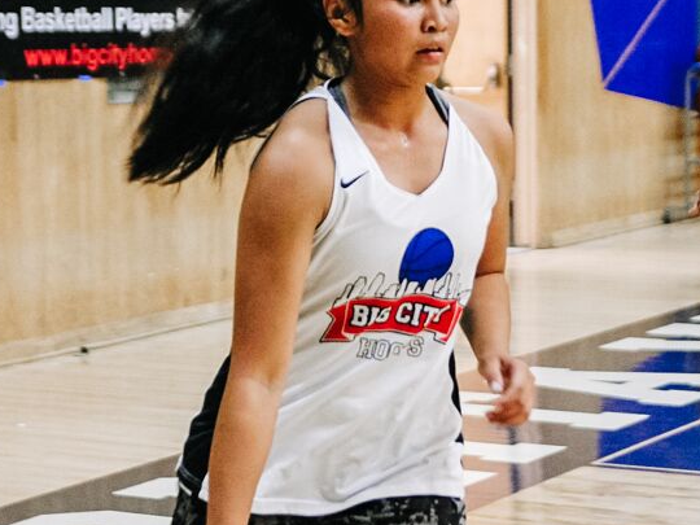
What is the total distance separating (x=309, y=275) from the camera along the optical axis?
2.78 metres

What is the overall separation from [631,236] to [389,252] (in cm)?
982

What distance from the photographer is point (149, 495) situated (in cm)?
602

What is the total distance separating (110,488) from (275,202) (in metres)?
3.60

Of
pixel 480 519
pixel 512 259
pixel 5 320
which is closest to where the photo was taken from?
pixel 480 519

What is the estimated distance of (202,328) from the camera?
9276 millimetres

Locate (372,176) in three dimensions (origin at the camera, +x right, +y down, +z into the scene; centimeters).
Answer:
(3, -12, 275)

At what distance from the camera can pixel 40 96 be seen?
849 centimetres

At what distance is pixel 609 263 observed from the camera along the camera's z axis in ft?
36.4

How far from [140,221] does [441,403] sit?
6.26 meters

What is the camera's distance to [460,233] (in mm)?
2826

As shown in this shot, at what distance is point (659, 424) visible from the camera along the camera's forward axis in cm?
683

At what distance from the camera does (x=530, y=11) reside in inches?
462

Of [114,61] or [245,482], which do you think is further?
[114,61]

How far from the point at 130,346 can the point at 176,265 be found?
63 centimetres

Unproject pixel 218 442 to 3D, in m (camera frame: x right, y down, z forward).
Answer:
(-0.18, 0.24, 2.63)

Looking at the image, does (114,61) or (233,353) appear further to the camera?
(114,61)

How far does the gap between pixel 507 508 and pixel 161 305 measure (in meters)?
3.78

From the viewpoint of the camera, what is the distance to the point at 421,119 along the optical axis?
2.92m

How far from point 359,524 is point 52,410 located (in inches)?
185

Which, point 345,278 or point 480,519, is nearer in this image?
point 345,278

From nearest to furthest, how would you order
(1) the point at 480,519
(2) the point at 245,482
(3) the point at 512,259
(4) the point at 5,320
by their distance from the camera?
(2) the point at 245,482, (1) the point at 480,519, (4) the point at 5,320, (3) the point at 512,259

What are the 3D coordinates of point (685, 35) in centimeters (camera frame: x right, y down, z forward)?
(226, -153, 1309)
